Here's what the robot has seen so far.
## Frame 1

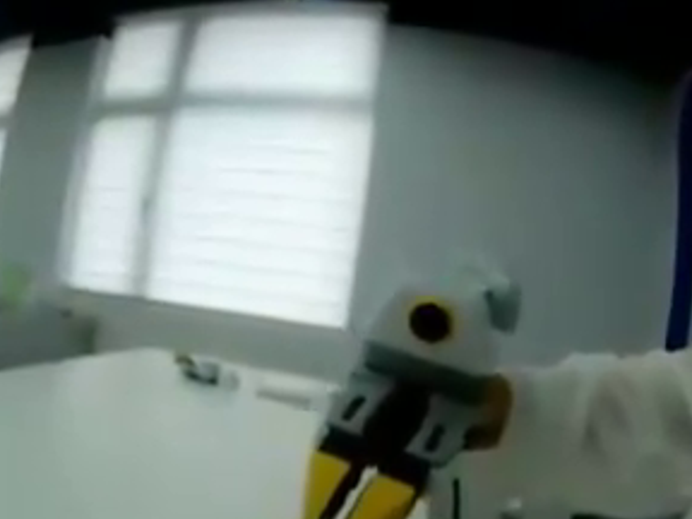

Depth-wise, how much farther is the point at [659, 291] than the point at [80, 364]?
~0.72 m
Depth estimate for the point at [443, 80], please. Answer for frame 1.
~2.50 m
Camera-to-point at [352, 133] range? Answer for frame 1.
~2.53 m
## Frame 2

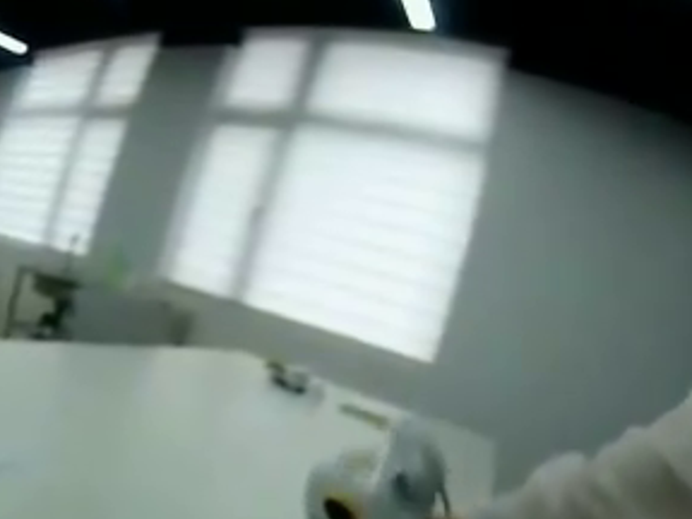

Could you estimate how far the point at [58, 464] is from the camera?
~0.55 m
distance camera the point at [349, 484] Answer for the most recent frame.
~0.27 m
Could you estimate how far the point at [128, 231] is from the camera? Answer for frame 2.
~3.11 m
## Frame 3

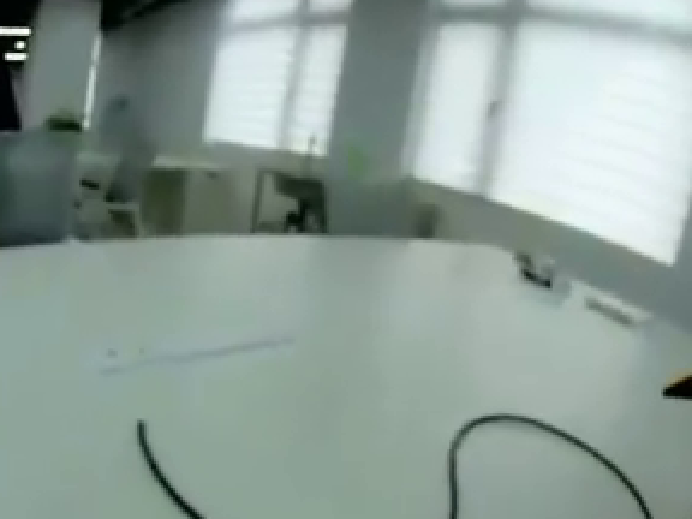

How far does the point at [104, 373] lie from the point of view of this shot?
~0.51 m
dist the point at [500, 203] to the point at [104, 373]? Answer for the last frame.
~2.52 m
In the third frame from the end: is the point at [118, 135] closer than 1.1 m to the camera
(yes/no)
no
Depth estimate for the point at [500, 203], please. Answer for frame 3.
~2.73 m
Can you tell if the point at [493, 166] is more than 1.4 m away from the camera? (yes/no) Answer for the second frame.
yes
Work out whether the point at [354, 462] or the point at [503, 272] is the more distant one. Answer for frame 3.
the point at [503, 272]
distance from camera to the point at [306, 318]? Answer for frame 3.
~0.82 m
